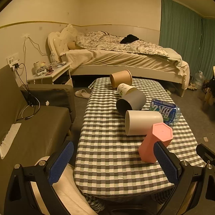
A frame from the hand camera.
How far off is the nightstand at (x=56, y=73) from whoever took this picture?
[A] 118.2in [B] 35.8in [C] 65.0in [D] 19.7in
B
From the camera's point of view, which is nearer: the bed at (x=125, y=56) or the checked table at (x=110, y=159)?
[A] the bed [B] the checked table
B
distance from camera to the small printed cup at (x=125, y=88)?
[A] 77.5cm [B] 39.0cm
B
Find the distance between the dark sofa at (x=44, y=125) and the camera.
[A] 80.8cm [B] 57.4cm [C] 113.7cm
B
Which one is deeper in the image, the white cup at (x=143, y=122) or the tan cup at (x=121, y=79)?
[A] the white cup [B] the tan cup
B
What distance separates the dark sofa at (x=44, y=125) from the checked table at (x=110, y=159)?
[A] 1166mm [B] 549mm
B
